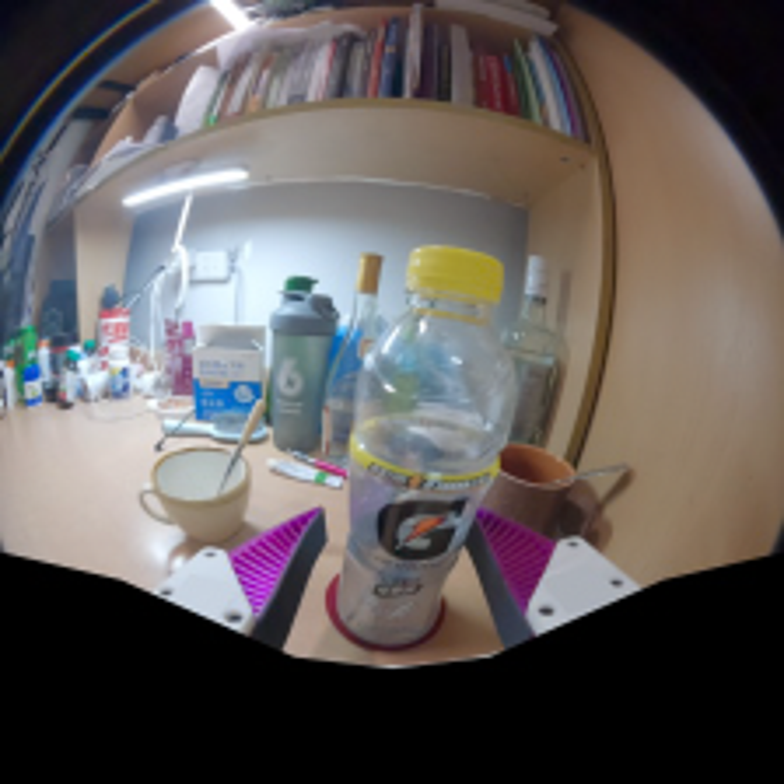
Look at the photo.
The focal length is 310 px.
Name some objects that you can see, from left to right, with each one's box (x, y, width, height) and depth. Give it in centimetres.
blue and white box: [192, 326, 74, 94], 45.0 cm
white tube: [266, 458, 77, 32], 37.4 cm
gray shaker bottle: [270, 290, 70, 162], 37.0 cm
glass liquor bottle: [322, 252, 63, 214], 38.2 cm
clear plastic bottle: [336, 245, 178, 403], 10.1 cm
brown mug: [483, 444, 91, 95], 24.1 cm
glass liquor bottle: [500, 256, 67, 188], 34.2 cm

